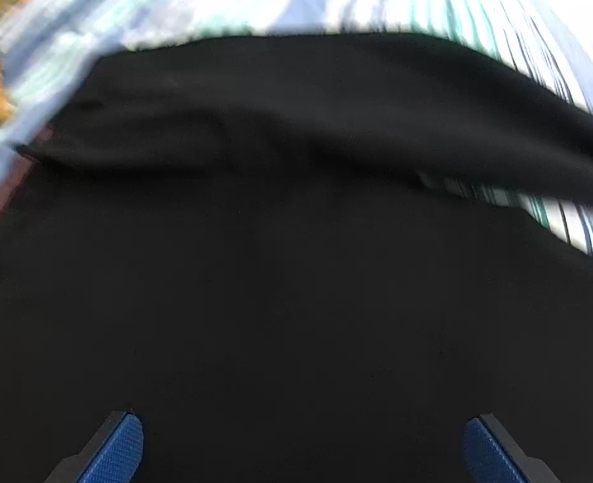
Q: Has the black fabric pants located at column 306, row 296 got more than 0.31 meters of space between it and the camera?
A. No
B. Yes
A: A. No
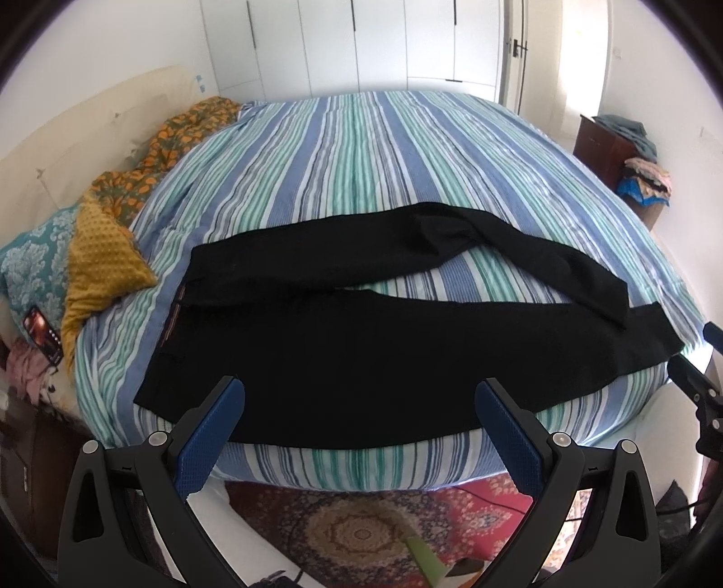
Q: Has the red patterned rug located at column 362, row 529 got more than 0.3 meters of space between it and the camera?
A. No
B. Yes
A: B. Yes
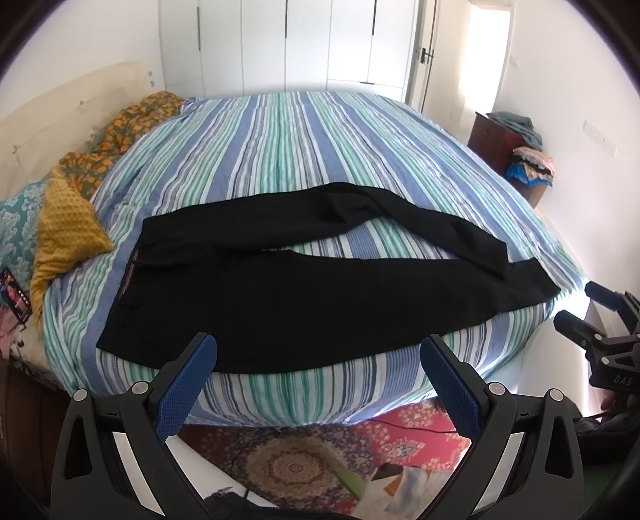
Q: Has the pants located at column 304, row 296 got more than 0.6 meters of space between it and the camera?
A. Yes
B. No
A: B. No
